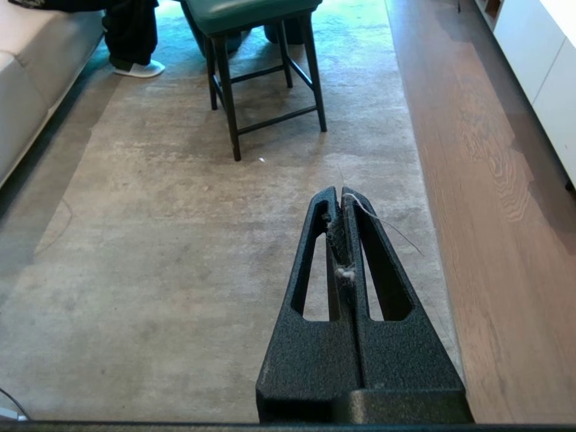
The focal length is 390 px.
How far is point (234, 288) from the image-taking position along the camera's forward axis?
1269mm

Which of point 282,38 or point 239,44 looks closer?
point 282,38

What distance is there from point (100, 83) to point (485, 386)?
216.4 cm

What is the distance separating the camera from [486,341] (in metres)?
1.099

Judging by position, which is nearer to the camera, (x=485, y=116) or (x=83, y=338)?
(x=83, y=338)

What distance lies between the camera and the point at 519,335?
1.100 metres

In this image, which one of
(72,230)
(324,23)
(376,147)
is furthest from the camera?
(324,23)

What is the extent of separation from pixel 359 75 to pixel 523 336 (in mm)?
1396

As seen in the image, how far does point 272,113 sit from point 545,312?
133.4cm

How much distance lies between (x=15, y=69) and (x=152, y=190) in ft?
2.232

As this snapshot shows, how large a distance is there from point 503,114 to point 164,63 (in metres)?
1.728

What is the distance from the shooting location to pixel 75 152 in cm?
172.6

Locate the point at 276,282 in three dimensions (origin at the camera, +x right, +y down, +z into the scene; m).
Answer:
(-0.035, 0.221, 1.273)

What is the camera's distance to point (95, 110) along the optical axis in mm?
1906

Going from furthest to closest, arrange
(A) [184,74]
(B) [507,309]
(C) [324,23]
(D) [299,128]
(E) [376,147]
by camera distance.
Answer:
(C) [324,23], (A) [184,74], (D) [299,128], (E) [376,147], (B) [507,309]

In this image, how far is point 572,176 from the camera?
1.295 metres

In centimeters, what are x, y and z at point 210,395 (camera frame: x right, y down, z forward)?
(-21.5, 50.3, 107.3)

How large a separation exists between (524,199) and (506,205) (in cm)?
8.2

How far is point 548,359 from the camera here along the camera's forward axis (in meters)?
1.054

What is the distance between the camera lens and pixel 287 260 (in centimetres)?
131.8

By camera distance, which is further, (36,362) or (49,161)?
(49,161)

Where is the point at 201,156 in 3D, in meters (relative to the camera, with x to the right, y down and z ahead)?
(-0.366, -0.251, 1.656)

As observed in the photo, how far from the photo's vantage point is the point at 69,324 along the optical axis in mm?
1235
